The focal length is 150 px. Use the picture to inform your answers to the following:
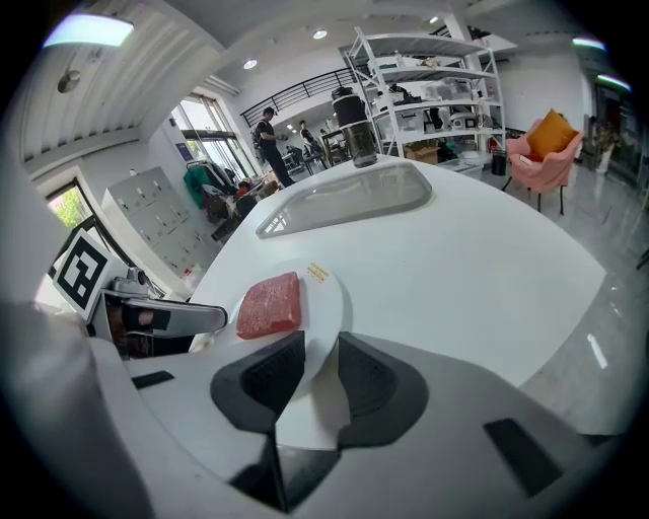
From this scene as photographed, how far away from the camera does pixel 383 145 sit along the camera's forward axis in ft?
5.90

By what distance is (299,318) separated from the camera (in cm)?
12.8

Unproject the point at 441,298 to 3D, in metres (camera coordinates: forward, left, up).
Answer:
(0.100, -0.092, -0.032)

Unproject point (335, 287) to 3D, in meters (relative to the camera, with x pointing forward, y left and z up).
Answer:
(0.140, -0.011, -0.028)

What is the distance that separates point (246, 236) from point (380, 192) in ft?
1.14

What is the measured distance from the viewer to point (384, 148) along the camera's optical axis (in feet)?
5.98

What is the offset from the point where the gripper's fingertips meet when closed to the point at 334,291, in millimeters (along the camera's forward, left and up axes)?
(30, -17, 22)

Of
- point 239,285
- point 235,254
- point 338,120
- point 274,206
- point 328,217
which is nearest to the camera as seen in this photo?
point 239,285

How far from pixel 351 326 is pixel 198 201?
3450mm

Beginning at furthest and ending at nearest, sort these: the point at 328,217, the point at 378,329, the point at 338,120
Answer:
the point at 338,120, the point at 328,217, the point at 378,329

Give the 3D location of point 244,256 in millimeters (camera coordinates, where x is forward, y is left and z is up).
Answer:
(298, 163, 1)

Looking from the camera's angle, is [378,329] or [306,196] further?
[306,196]

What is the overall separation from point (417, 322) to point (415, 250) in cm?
7.7

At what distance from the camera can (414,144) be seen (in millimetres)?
1458

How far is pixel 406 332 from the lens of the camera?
0.311ft

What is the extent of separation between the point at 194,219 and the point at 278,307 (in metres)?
2.65

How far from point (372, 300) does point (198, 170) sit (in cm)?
354.2

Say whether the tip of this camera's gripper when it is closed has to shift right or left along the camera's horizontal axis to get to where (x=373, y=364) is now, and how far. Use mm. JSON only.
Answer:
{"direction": "right", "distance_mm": 32}

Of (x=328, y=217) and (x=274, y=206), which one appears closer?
(x=328, y=217)

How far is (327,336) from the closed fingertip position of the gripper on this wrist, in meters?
0.02

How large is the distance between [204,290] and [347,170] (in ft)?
1.79

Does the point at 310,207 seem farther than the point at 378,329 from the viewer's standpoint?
Yes

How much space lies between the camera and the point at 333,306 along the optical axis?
0.12 m

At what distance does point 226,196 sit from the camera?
266.4 centimetres

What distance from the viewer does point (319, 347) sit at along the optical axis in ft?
0.38

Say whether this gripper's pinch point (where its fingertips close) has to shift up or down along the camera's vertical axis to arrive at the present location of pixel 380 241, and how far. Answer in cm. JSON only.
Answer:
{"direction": "up", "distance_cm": 7.1}

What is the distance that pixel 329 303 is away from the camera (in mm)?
131
